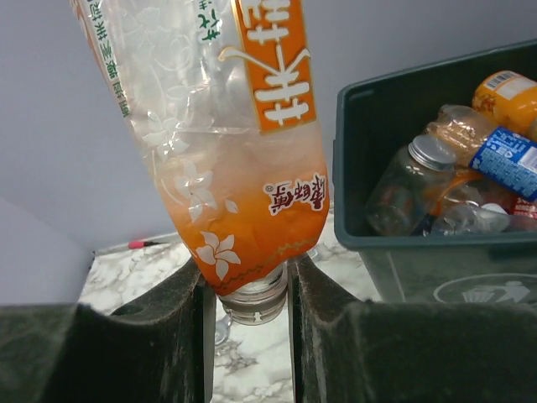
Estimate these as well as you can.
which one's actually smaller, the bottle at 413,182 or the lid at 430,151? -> The lid
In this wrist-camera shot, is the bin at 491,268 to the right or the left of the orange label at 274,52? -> Right
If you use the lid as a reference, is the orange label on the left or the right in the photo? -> Left
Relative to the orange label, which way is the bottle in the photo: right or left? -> Right
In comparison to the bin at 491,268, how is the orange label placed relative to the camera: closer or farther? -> Closer
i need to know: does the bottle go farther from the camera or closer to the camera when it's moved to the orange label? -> Closer
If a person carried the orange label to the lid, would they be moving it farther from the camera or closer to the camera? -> Farther
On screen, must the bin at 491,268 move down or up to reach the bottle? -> Up
